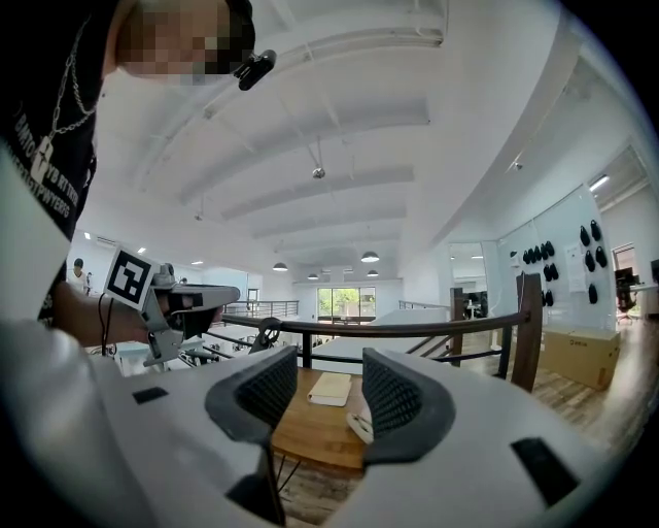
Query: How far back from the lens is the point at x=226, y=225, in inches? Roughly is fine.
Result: 179 inches
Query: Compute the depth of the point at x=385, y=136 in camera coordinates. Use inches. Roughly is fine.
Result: 81 inches
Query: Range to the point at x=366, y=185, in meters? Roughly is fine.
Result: 3.16 meters
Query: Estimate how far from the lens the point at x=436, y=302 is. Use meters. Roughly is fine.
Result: 2.99 meters
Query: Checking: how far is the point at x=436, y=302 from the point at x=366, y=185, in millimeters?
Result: 3019 millimeters
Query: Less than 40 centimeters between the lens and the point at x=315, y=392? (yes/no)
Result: no
